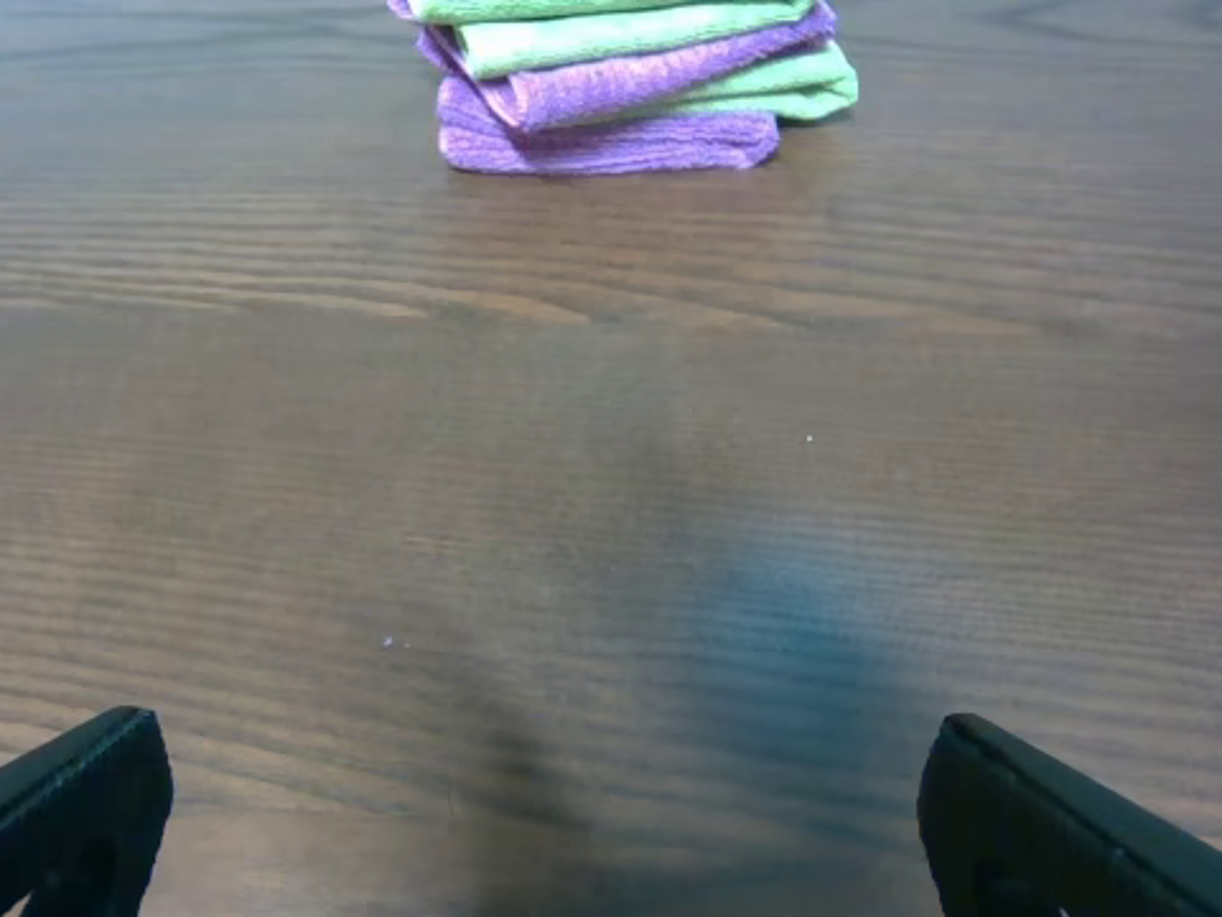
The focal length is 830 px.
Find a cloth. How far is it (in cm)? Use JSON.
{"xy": [686, 141], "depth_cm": 36.0}
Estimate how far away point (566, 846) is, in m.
0.196
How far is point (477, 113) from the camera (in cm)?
35.1
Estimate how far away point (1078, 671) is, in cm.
21.3
